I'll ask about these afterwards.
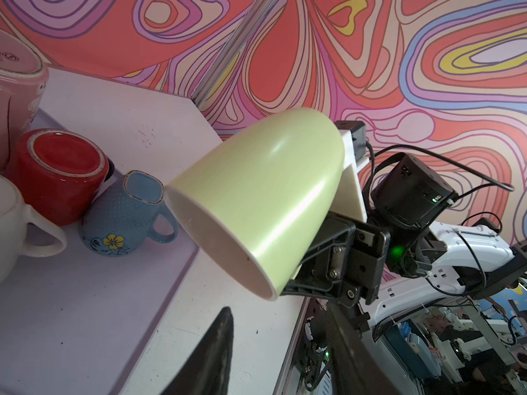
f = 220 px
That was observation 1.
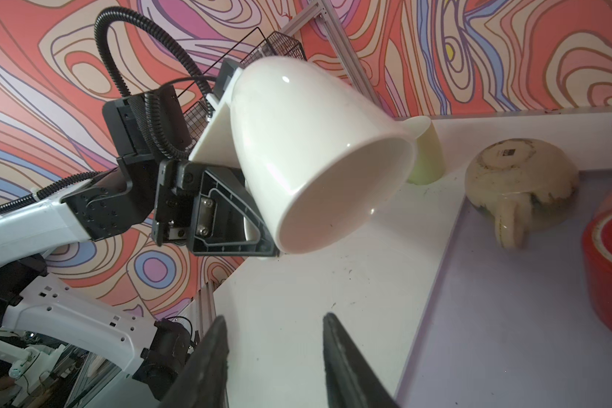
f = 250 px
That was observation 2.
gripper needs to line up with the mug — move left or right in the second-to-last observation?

Left

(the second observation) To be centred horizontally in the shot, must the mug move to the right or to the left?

Left

